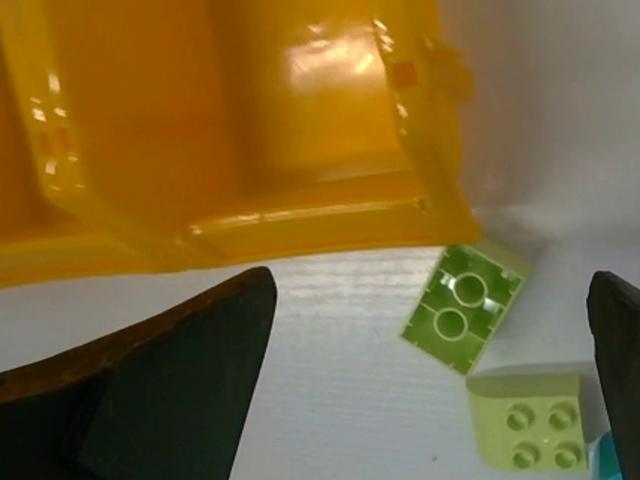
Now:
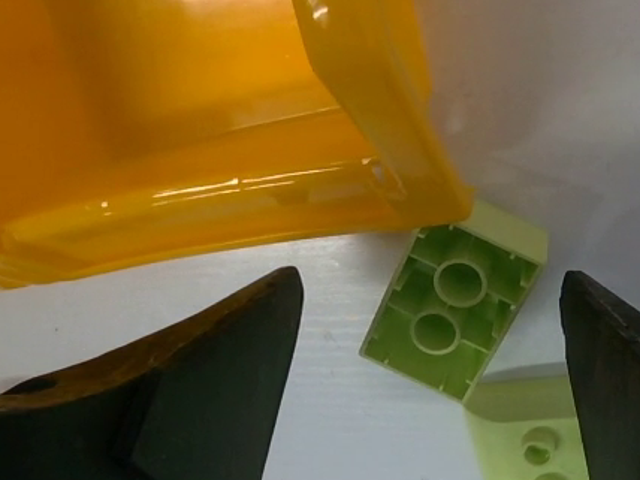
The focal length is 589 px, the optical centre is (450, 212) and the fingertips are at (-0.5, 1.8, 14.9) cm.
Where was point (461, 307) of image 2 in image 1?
[469, 307]
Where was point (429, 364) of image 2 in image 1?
[445, 347]
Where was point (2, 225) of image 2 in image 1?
[187, 224]
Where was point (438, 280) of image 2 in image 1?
[455, 287]
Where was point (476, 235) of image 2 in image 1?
[482, 256]
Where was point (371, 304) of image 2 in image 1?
[409, 301]
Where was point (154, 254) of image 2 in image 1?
[272, 252]
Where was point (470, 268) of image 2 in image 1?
[477, 279]
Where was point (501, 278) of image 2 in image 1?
[497, 288]
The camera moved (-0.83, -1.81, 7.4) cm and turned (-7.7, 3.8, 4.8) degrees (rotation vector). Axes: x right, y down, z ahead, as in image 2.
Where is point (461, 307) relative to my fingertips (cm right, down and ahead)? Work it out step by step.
Match in image 1: (469, 307)
Lens distortion: small
Without the rotation = (469, 307) rotated by (7.7, -3.8, -4.8) degrees = (434, 227)
Parallax in y = 227 - 307 = -80 px
Pixels from centre = 227 - 212 = 15 px
Depth = (focal length * move down - pixels from centre * move ahead) / parallax = (589 * (-1.81) - 15 * 7.4) / (-80) = (-1066.09 - 111) / (-80) = -1177.09 / (-80) = 14.7 cm
Right of the camera = (x - centre x) * depth / focal length = (461 - 450) * 14.7 / 589 = 0.3 cm
Down from the camera = (y - centre y) * depth / focal length = (307 - 212) * 14.7 / 589 = 2.4 cm
Offset = (right, down, depth) - fingertips = (0.3, 2.4, 14.7) - (-0.5, 1.8, 14.9) = (0.8, 0.6, -0.2) cm
Would the fingertips close on that exact spot? yes
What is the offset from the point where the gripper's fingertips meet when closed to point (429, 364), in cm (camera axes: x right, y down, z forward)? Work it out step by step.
Match in image 1: (445, 347)
Lens distortion: small
Without the rotation = (445, 347) rotated by (7.7, -3.8, -4.8) degrees = (414, 268)
Parallax in y = 268 - 364 = -96 px
Pixels from centre = 268 - 212 = 56 px
Depth = (focal length * move down - pixels from centre * move ahead) / parallax = (589 * (-1.81) - 56 * 7.4) / (-96) = (-1066.09 - 414.4) / (-96) = -1480.49 / (-96) = 15.4 cm
Right of the camera = (x - centre x) * depth / focal length = (429 - 450) * 15.4 / 589 = -0.5 cm
Down from the camera = (y - centre y) * depth / focal length = (364 - 212) * 15.4 / 589 = 4.0 cm
Offset = (right, down, depth) - fingertips = (-0.5, 4.0, 15.4) - (-0.5, 1.8, 14.9) = (0.0, 2.2, 0.5) cm
Would the fingertips close on that exact spot? maybe
